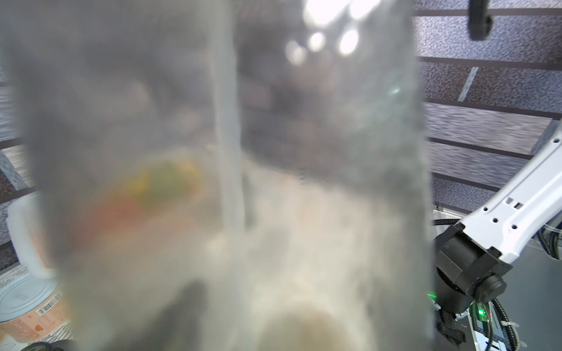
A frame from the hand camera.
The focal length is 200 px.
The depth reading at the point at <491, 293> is 253 millimetres.
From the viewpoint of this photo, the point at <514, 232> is 255 millimetres away.
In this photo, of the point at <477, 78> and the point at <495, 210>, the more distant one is the point at <477, 78>.
